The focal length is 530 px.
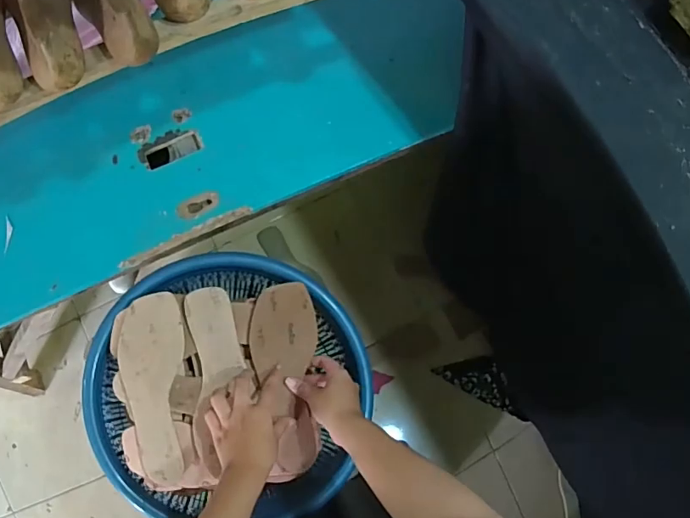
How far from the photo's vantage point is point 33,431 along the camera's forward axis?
3.625 feet

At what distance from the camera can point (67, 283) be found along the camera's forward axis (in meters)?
0.659

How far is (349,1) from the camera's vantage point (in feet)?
2.671

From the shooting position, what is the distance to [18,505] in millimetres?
1037

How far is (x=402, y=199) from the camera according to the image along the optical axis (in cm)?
142.2

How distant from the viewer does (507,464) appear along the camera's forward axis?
1.243 meters

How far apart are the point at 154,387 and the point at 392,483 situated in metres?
0.320

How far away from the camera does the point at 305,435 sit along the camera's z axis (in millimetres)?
641

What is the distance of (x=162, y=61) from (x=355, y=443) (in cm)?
63.1

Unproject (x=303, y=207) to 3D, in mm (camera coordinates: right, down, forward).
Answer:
(-111, -138, 1402)

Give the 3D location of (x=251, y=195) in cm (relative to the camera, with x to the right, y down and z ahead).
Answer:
(-12.9, -8.9, 72.5)

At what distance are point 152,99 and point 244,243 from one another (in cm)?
60.3

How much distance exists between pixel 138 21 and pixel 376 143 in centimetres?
41.9

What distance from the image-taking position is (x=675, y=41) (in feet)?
2.091

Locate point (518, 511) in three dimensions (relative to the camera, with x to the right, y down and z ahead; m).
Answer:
(0.494, 0.654, 1.233)

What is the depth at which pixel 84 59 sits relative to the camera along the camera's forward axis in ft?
1.546

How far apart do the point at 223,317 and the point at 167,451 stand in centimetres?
18.8
